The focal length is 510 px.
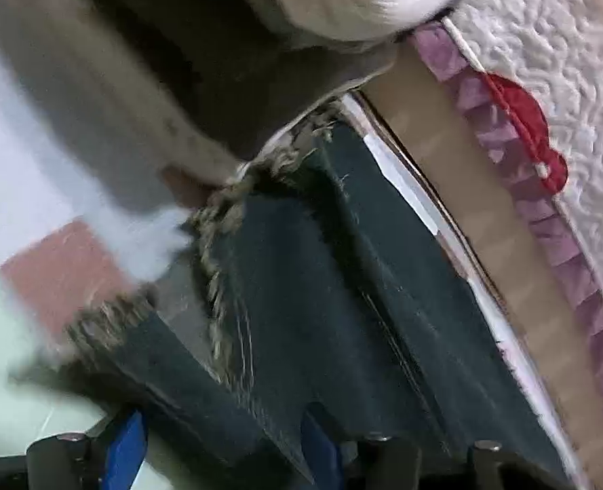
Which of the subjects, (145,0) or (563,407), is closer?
(145,0)

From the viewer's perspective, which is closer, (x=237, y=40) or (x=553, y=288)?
(x=237, y=40)

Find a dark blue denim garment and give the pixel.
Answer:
[281, 311]

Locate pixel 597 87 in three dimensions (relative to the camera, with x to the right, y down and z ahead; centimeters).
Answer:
(35.3, -19.0, 50.2)

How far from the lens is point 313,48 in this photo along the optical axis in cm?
25.3

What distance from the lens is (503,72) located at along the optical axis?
1.749 ft

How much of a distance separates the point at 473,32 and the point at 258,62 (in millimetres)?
377

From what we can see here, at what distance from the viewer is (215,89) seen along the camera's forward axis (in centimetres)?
25.7

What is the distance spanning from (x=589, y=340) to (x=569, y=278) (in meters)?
0.098

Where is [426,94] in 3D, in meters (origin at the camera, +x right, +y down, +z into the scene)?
(0.158, -0.186, 0.597)

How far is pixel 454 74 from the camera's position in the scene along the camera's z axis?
56.3 cm

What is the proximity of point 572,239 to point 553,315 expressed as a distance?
0.112m

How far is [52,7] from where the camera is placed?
229mm

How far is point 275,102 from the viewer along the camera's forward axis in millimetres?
261

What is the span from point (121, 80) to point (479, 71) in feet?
1.443

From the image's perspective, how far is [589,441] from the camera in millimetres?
653

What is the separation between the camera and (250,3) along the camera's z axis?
0.235 m

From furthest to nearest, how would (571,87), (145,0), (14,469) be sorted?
1. (571,87)
2. (145,0)
3. (14,469)
